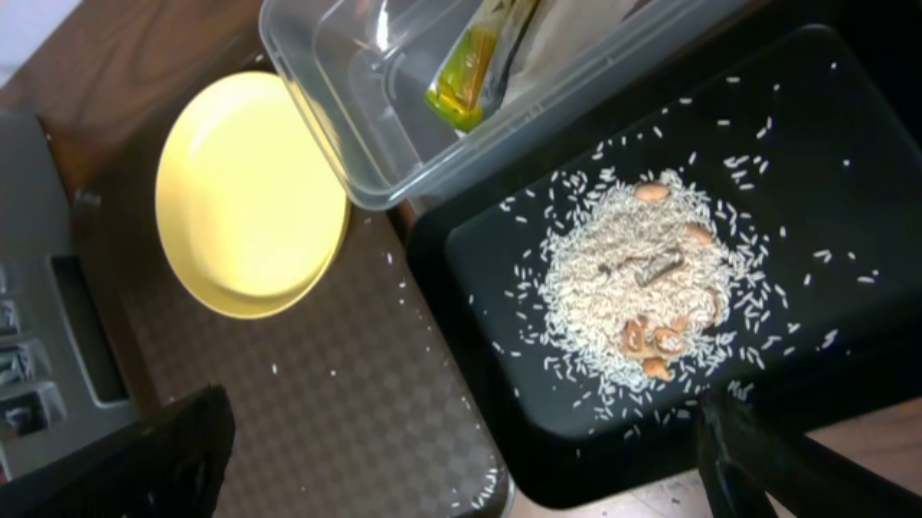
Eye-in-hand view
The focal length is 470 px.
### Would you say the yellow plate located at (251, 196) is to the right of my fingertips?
No

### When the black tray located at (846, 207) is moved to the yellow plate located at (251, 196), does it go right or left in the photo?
left

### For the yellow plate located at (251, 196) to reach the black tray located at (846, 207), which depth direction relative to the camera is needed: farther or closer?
closer

